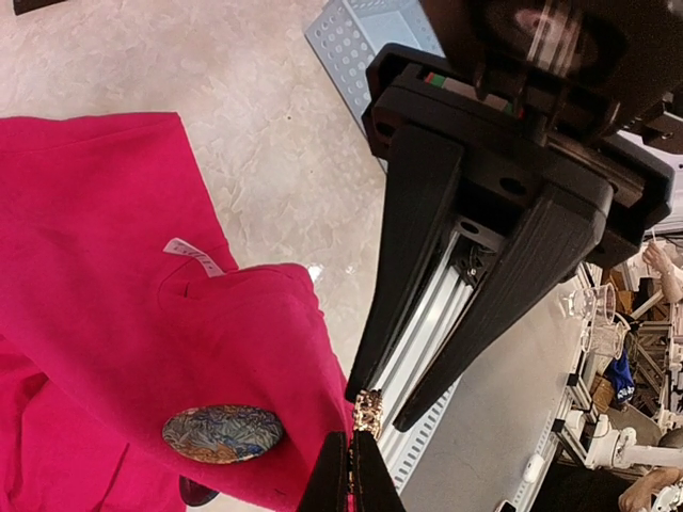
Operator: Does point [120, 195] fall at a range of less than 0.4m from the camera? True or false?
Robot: true
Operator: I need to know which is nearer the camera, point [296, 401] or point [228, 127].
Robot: point [296, 401]
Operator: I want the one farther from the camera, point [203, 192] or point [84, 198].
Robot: point [203, 192]
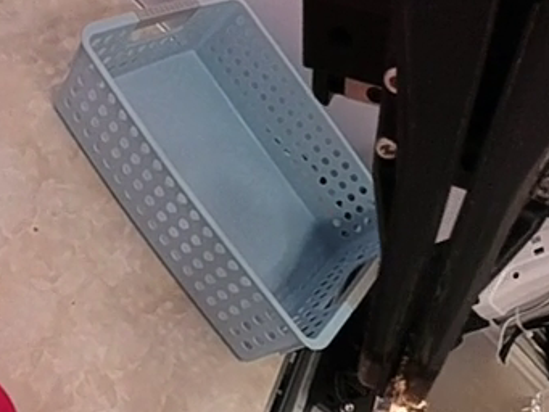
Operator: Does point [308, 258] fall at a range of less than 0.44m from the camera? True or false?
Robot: false
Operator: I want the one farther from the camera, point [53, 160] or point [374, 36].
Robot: point [53, 160]
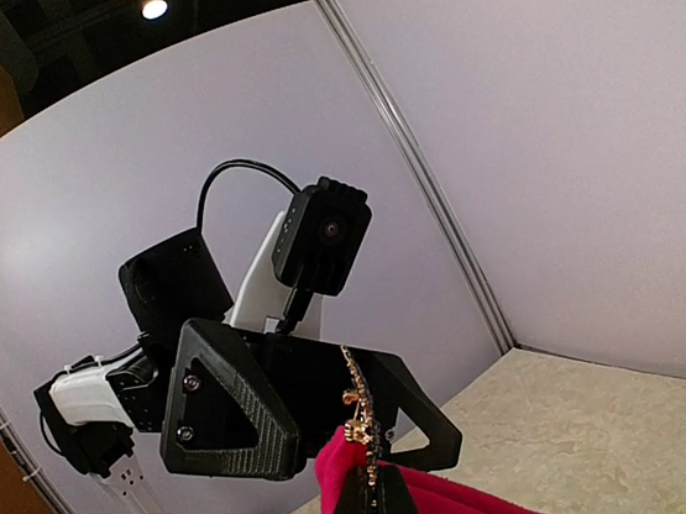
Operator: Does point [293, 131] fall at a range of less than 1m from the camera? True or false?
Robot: true
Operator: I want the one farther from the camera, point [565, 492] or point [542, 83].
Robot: point [542, 83]
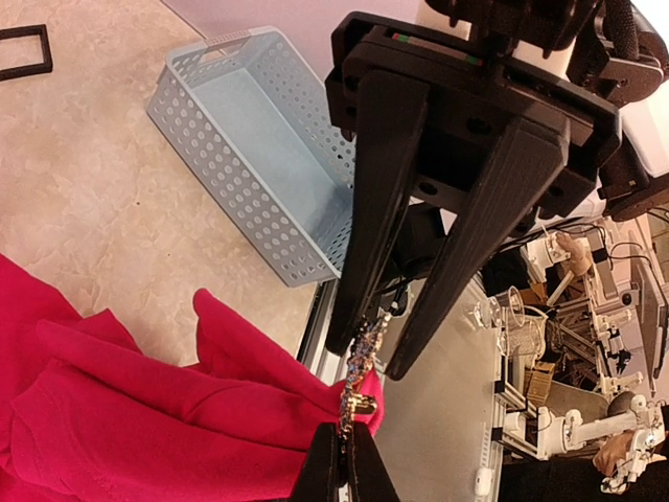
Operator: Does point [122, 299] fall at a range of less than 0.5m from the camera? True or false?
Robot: true
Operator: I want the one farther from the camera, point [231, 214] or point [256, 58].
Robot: point [256, 58]
